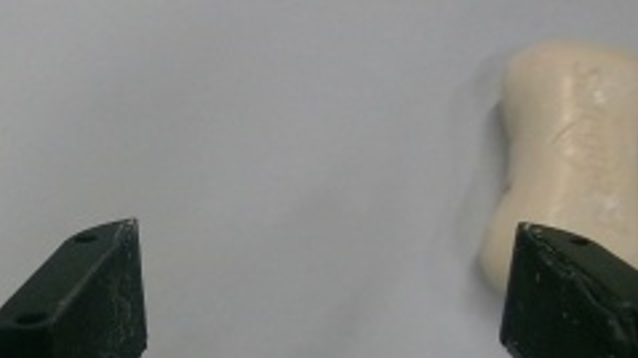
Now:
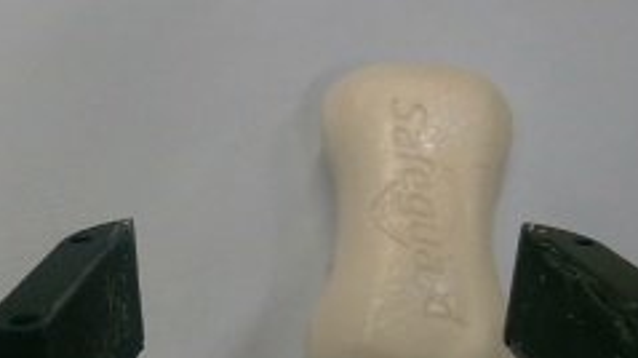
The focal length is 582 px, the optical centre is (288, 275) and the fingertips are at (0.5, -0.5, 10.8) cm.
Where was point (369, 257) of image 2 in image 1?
[549, 177]
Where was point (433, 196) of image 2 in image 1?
[605, 137]
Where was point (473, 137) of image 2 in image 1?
out of view
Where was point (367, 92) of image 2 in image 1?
[551, 57]
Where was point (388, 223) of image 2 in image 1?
[567, 153]
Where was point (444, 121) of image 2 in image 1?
[616, 83]
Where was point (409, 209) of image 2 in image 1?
[585, 144]
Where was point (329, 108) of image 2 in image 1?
[514, 68]
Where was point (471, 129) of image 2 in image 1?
[637, 92]
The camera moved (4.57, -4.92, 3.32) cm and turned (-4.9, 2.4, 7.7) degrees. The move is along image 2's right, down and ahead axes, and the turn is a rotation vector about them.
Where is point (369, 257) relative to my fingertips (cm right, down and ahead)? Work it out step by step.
Same point in image 1: (549, 177)
Lens distortion: small
With the camera's turn undone = (549, 177) rotated by (4.9, -2.4, -7.7) degrees = (507, 94)
Disparity in y = 94 - 257 = -163 px
Pixels from centre = 94 - 275 = -181 px
Depth = (focal length * move down - pixels from centre * move ahead) / disparity = (582 * (-4.92) - (-181) * 3.32) / (-163) = (-2863.44 - (-600.92)) / (-163) = -2262.52 / (-163) = 13.9 cm
Right of the camera = (x - centre x) * depth / focal length = (369 - 288) * 13.9 / 582 = 1.9 cm
Down from the camera = (y - centre y) * depth / focal length = (257 - 275) * 13.9 / 582 = -0.4 cm
Offset = (right, down, depth) - fingertips = (1.9, -0.4, 13.9) - (0.5, -0.5, 10.8) = (1.4, 0.1, 3.1) cm
Would closing now pinch that exact spot? no
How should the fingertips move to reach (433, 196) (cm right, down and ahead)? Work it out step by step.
Same point in image 1: (605, 137)
Lens distortion: small
With the camera's turn undone = (605, 137) rotated by (4.9, -2.4, -7.7) degrees = (558, 47)
Disparity in y = 47 - 196 = -149 px
Pixels from centre = 47 - 275 = -228 px
Depth = (focal length * move down - pixels from centre * move ahead) / disparity = (582 * (-4.92) - (-228) * 3.32) / (-149) = (-2863.44 - (-756.96)) / (-149) = -2106.48 / (-149) = 14.1 cm
Right of the camera = (x - centre x) * depth / focal length = (433 - 288) * 14.1 / 582 = 3.5 cm
Down from the camera = (y - centre y) * depth / focal length = (196 - 275) * 14.1 / 582 = -1.9 cm
Offset = (right, down, depth) - fingertips = (3.5, -1.9, 14.1) - (0.5, -0.5, 10.8) = (3.0, -1.4, 3.3) cm
Would closing now pinch that exact spot? no
